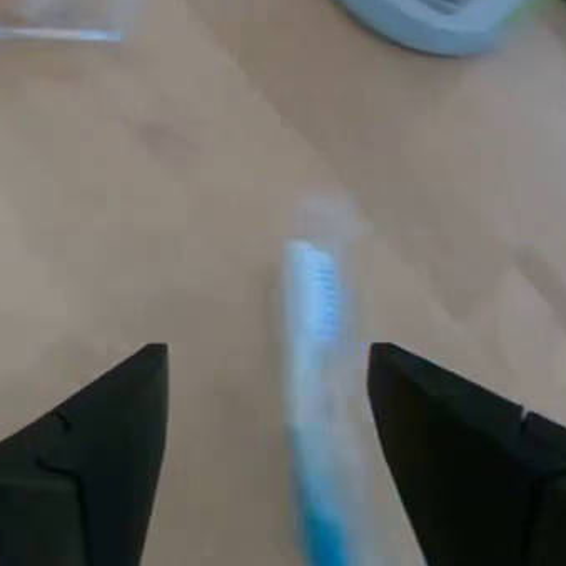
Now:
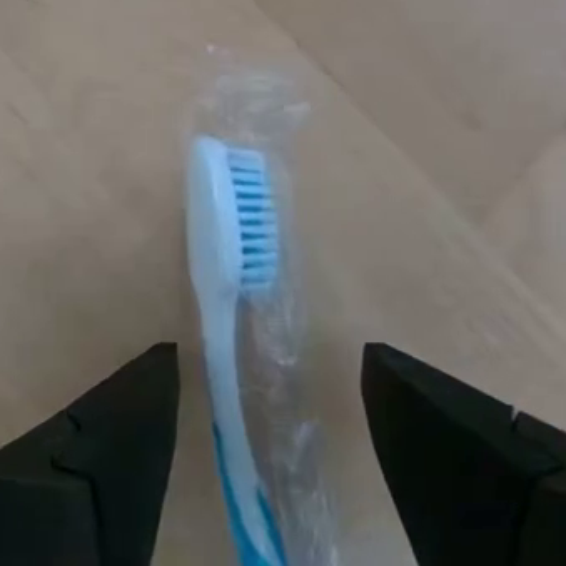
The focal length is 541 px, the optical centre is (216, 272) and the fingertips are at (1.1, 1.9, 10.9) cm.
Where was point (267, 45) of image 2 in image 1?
[334, 192]
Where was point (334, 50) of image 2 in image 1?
[375, 200]
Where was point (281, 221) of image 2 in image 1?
[343, 299]
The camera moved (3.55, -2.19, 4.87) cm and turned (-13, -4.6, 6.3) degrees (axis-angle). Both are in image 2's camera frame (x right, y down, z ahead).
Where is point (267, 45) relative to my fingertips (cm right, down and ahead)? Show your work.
In image 1: (334, 192)
Lens distortion: small
Without the rotation = (334, 192) rotated by (13, 4.6, -6.3) degrees = (372, 40)
Shift in x = 372 - 267 = 105 px
Pixels from centre = 372 - 216 = 156 px
Depth = (focal length × move right - pixels from centre × move ahead) / shift = (541 × 3.55 - 156 × 4.87) / 105 = (1920.55 - 759.72) / 105 = 1160.83 / 105 = 11.1 cm
Right of the camera = (x - centre x) × depth / focal length = (267 - 216) × 11.1 / 541 = 1.0 cm
Down from the camera = (y - centre y) × depth / focal length = (45 - 272) × 11.1 / 541 = -4.7 cm
From the fingertips = (right, down, depth) - fingertips = (1.0, -4.7, 11.1) - (1.1, 1.9, 10.9) = (-0.1, -6.6, 0.2) cm
Would closing now pinch that exact spot? no
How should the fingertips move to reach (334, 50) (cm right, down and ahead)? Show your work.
In image 1: (375, 200)
Lens distortion: small
Without the rotation = (375, 200) rotated by (13, 4.6, -6.3) degrees = (418, 43)
Shift in x = 418 - 334 = 84 px
Pixels from centre = 418 - 216 = 202 px
Depth = (focal length × move right - pixels from centre × move ahead) / shift = (541 × 3.55 - 202 × 4.87) / 84 = (1920.55 - 983.74) / 84 = 936.81 / 84 = 11.2 cm
Right of the camera = (x - centre x) × depth / focal length = (334 - 216) × 11.2 / 541 = 2.4 cm
Down from the camera = (y - centre y) × depth / focal length = (50 - 272) × 11.2 / 541 = -4.6 cm
From the fingertips = (right, down, depth) - fingertips = (2.4, -4.6, 11.2) - (1.1, 1.9, 10.9) = (1.3, -6.5, 0.3) cm
Would closing now pinch that exact spot? no
